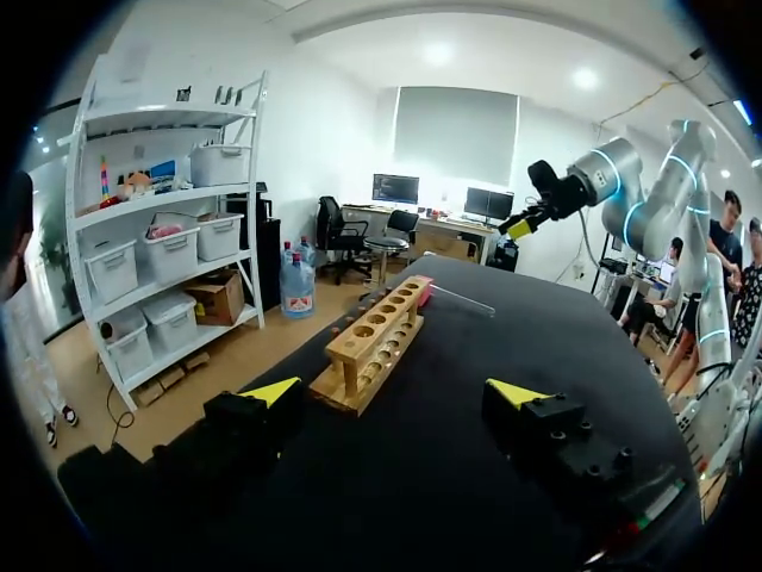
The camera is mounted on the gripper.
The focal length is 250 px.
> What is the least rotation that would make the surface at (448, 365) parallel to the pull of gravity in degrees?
90°
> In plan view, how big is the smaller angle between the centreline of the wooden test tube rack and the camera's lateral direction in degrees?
63°
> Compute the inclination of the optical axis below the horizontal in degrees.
22°
